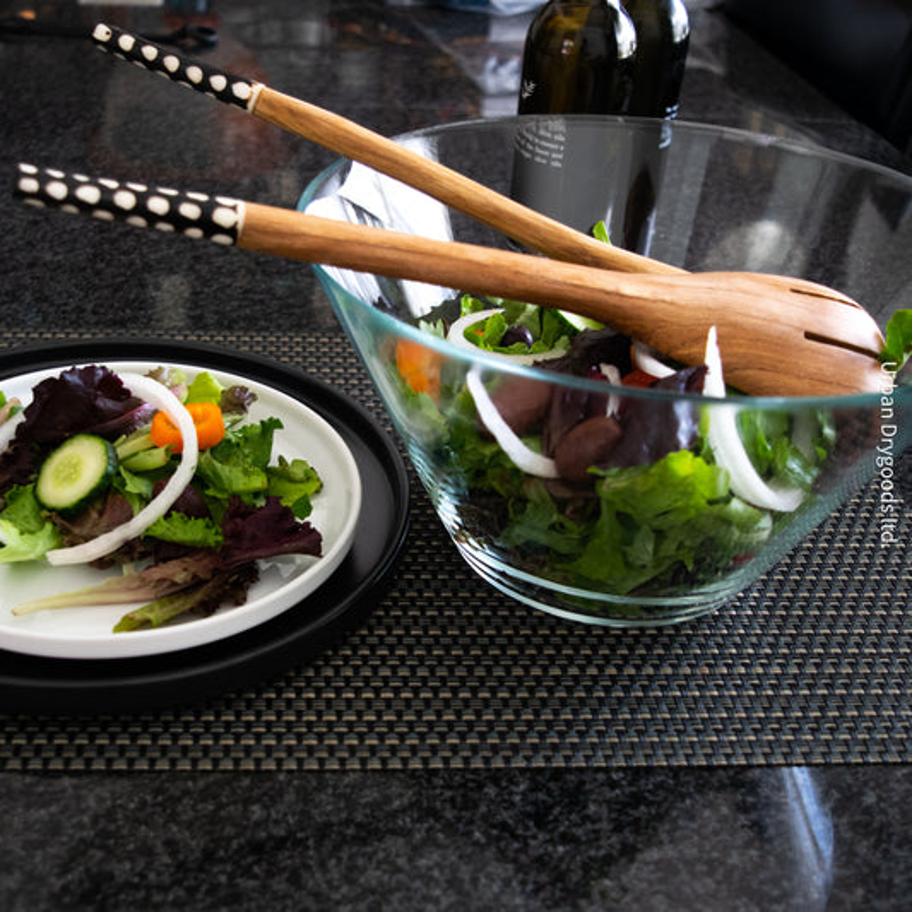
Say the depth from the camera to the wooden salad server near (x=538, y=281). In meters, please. Roughly 0.559 meters.
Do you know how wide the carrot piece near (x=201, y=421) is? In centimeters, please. Roughly 1.7 centimeters.
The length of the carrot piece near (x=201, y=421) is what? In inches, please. Roughly 1.1 inches.
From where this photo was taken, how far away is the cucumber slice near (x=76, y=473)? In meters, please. Roughly 0.597 meters.
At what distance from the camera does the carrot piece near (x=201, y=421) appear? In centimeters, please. Roughly 61.8 centimeters.
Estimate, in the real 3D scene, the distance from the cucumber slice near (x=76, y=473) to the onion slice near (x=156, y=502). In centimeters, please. Roughly 3.4 centimeters.
